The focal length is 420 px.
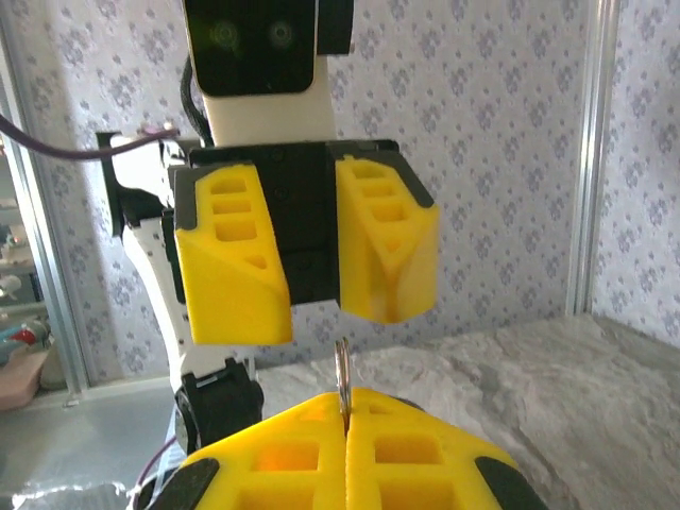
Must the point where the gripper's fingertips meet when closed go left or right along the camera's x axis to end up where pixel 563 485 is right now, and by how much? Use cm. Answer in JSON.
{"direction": "right", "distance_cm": 24.5}

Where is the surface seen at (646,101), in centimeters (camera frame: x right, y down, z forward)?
(55.7, -28.2, 75.0)

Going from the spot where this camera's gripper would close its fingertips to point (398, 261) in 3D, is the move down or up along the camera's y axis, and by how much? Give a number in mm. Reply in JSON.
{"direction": "up", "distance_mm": 34}

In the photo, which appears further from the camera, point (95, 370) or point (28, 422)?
point (95, 370)

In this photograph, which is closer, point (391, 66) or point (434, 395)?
point (434, 395)

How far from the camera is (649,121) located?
2.452ft

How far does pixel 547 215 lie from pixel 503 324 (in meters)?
0.256

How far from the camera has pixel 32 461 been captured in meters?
0.544

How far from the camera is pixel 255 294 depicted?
3.79 inches

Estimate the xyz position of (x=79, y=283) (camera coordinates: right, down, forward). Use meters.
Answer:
(-0.444, 0.047, 0.697)

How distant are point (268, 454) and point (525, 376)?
27.22 inches

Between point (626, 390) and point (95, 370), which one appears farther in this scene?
point (95, 370)

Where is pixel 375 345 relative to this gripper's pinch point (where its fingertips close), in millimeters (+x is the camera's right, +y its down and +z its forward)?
(69, 149, 757)

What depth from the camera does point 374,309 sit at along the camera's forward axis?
11.7 centimetres

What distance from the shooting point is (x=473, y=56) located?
76.6cm

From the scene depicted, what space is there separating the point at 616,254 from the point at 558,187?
0.592 feet

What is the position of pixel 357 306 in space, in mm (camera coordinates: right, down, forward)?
(5, 17, 137)

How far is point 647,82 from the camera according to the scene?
2.440 ft

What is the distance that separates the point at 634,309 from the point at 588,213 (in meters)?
0.216

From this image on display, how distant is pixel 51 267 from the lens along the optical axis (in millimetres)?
657

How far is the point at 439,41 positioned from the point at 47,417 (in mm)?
906

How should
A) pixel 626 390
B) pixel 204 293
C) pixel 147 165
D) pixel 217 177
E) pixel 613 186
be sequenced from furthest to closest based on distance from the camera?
pixel 613 186 → pixel 626 390 → pixel 147 165 → pixel 217 177 → pixel 204 293

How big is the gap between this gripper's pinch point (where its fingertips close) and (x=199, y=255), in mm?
51

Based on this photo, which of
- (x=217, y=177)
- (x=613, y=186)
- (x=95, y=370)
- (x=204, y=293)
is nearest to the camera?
(x=204, y=293)

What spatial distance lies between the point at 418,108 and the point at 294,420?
76.5 cm

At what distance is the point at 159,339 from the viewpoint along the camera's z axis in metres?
0.747

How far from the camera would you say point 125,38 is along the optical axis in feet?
2.074
